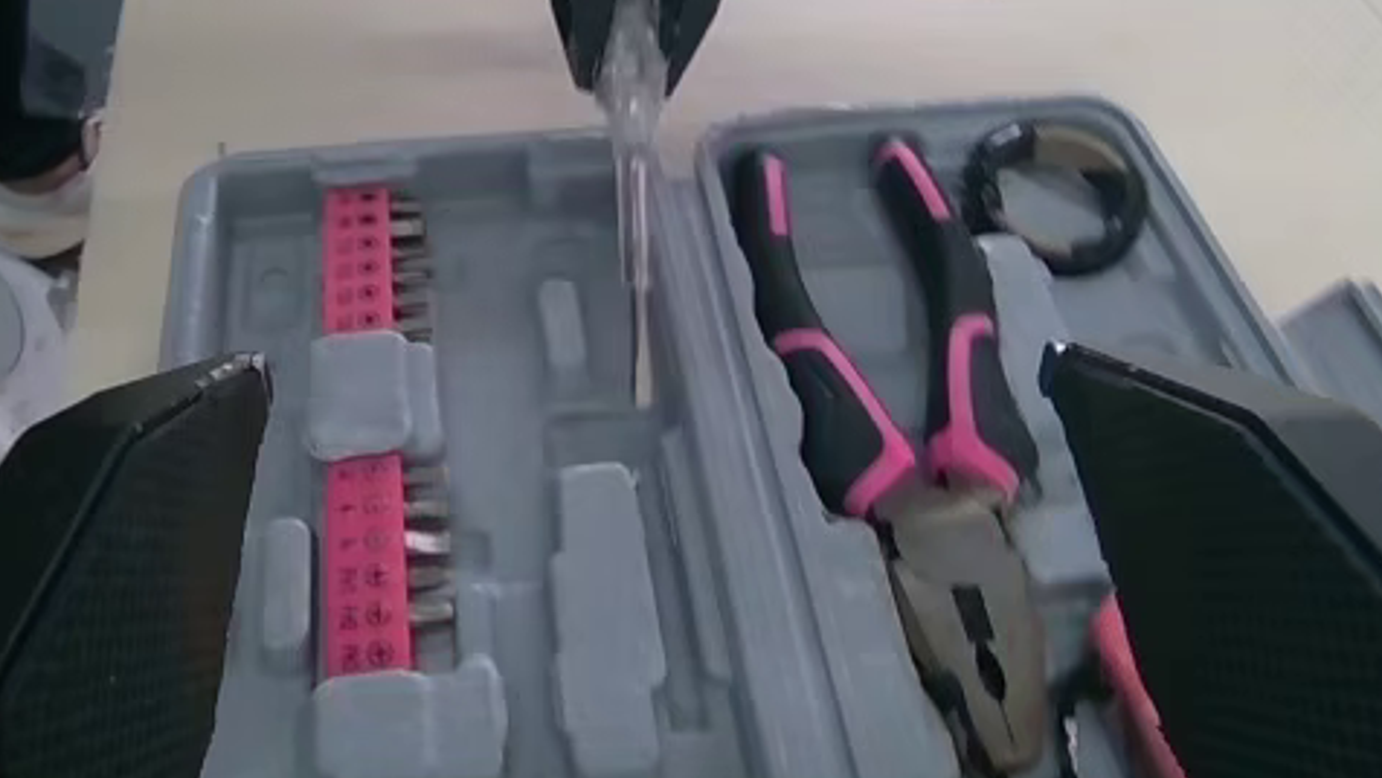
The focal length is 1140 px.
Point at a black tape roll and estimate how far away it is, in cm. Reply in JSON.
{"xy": [1075, 149], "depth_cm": 30.2}
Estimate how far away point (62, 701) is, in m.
0.06
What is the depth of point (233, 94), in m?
0.33
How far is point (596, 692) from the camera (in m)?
0.21
